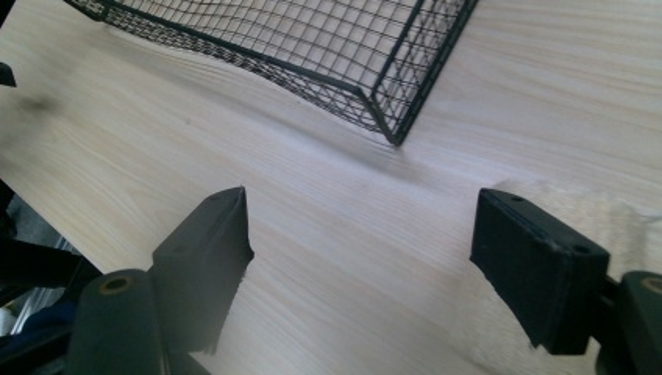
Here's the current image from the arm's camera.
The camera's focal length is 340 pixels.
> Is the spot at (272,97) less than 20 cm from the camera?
no
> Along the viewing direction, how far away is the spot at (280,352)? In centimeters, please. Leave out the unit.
21.9
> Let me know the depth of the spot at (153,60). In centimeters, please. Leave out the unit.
32.8
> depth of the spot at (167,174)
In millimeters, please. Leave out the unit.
289
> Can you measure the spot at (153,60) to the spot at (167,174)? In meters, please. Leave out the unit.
0.123
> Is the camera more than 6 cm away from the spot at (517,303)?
yes
